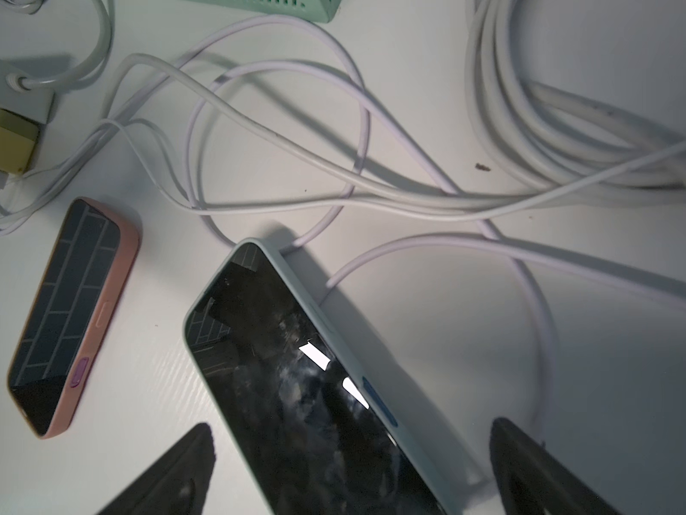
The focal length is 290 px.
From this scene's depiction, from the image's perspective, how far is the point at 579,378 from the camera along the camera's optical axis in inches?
4.06

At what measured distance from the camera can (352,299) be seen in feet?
0.458

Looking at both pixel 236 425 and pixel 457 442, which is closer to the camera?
pixel 457 442

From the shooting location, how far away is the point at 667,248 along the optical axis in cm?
10.1

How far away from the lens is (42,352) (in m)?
0.204

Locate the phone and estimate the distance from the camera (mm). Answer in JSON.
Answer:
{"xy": [307, 379], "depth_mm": 125}

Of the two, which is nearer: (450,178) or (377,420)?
(377,420)

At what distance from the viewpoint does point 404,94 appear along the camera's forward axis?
14.6 cm

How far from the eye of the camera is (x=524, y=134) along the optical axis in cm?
12.0

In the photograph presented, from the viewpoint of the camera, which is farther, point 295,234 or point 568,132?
point 295,234

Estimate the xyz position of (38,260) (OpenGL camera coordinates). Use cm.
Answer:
(-25.3, -0.3, -24.0)

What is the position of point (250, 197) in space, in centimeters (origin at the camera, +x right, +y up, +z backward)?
(-5.4, 3.3, -17.1)

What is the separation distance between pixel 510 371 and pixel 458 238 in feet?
0.173

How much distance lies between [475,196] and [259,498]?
169 millimetres

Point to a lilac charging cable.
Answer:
(551, 330)

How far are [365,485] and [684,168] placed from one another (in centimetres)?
15.6

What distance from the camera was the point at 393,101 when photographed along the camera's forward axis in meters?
0.148

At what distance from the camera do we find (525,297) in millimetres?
114

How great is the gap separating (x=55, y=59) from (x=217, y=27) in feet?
0.609
